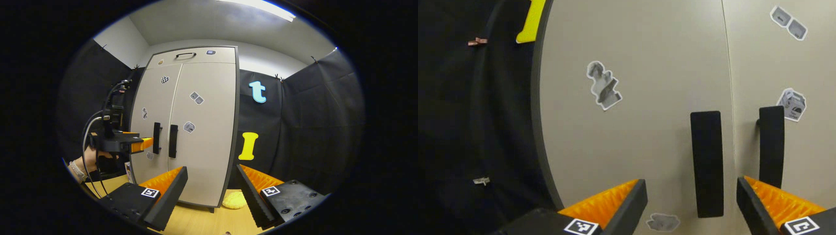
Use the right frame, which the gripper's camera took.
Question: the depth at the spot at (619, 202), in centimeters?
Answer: Around 13.1 centimeters.

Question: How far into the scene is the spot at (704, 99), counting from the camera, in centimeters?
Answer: 22.0 centimeters.

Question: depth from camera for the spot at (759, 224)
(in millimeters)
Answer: 78 millimeters from the camera.

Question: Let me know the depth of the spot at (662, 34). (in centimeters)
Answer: It's roughly 23.2 centimeters from the lens.

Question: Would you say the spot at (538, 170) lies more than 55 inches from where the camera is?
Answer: No.

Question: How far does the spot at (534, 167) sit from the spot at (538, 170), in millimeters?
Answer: It comes to 23 millimeters.

